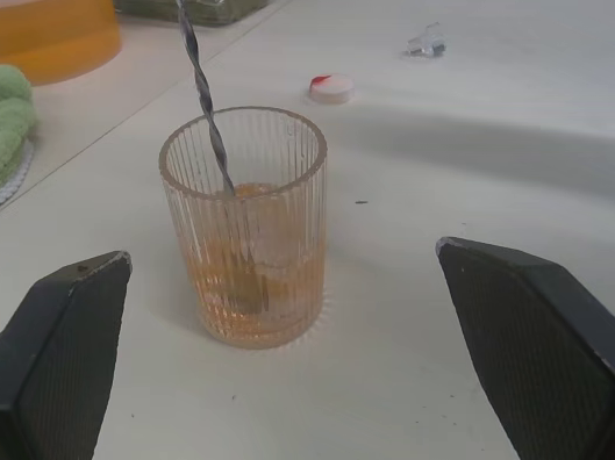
To tow the orange liquid closer to the centre of the photo, which side of it should the rope be tied to, right or left?
Right

Suppose the orange liquid gets carried past the small white cap seen at column 329, row 90 to its far side. Would it go right or left across the image?
Right

If a claw at its widest opening fit the orange liquid with no room to spare, could it pick up the small white cap seen at column 329, row 90?
Yes

When carrying the orange liquid past obstacles, does the arm need more clearance than with the small white cap seen at column 329, row 90?
Yes

